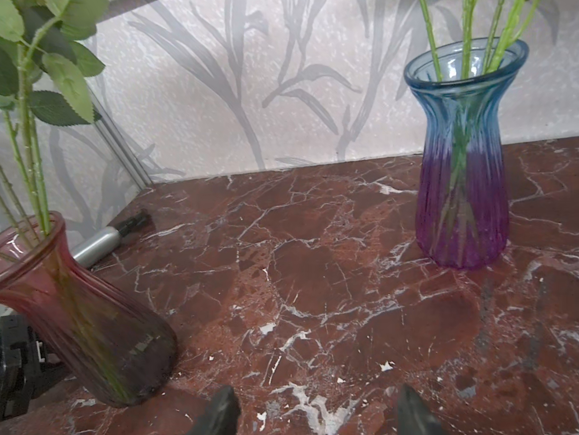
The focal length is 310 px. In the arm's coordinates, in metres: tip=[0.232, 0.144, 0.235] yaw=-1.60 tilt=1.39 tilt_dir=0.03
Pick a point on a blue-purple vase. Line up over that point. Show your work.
Blue-purple vase: at (462, 182)
Where the gripper would land: below the image
Offset right in the image ~ 0.132 m
Offset up in the image ~ 0.238 m
Image right, in the arm's axes = (cos(yaw), sin(yaw)) = (cos(-1.60), sin(-1.60)) = (-0.029, -1.000)
Image up, in the arm's axes = (-sin(yaw), cos(yaw)) = (1.000, -0.029)
Move = offset right * image right + offset up * image up = 0.132 * (-0.029, -1.000) + 0.238 * (1.000, -0.029) = (0.234, -0.139) m
Goal = tip + move = (0.232, 0.144) + (0.234, -0.139) = (0.466, 0.005) m
Distance to move = sqrt(0.234**2 + (-0.139)**2) = 0.272 m
Lined up already (within 0.02 m)? 0.272 >= 0.02, so no
